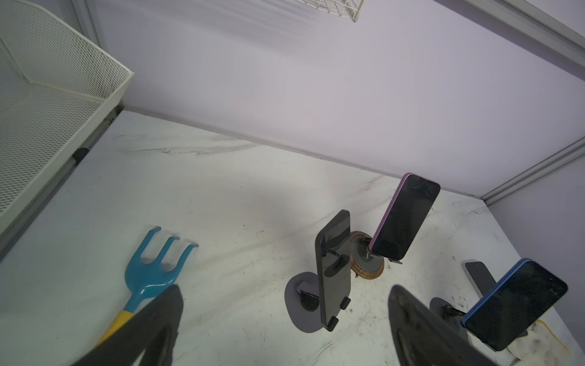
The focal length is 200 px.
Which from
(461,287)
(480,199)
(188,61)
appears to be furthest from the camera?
(480,199)

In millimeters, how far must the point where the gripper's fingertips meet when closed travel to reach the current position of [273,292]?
273

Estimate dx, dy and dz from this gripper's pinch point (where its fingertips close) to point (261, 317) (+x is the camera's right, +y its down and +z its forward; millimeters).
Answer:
(-41, 145, 217)

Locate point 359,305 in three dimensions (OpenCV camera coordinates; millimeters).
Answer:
(130, 212, 371)

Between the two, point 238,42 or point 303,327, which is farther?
point 238,42

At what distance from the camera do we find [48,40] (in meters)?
0.23

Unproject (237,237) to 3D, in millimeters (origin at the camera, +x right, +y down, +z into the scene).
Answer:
(-91, 97, 372)

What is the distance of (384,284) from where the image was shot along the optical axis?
0.41 m

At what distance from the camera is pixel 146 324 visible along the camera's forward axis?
0.233ft

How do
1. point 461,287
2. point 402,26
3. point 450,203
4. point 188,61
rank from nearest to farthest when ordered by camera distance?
point 402,26, point 188,61, point 461,287, point 450,203

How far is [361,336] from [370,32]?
1.653 ft

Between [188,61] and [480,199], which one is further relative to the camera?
[480,199]

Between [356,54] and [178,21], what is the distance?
1.109 feet

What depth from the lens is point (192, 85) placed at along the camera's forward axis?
458mm

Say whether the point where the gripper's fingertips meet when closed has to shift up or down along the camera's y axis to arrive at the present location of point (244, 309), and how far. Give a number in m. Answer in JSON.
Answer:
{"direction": "down", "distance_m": 0.133}

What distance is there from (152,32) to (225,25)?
0.14 m

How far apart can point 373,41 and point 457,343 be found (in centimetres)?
45.7

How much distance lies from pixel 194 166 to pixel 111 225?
0.542 feet

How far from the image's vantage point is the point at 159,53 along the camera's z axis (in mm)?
411

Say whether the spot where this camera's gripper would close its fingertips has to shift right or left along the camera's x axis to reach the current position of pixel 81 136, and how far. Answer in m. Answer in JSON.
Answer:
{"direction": "left", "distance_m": 0.214}

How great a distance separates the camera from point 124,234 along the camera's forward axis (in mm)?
320

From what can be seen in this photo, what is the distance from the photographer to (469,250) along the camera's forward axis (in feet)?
1.80

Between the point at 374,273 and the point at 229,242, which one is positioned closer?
the point at 229,242

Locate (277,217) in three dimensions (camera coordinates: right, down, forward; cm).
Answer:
(-2.2, 7.3, 42.1)

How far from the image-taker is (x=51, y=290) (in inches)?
10.19

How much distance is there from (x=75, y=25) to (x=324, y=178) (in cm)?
55.0

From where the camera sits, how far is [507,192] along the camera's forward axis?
0.70 m
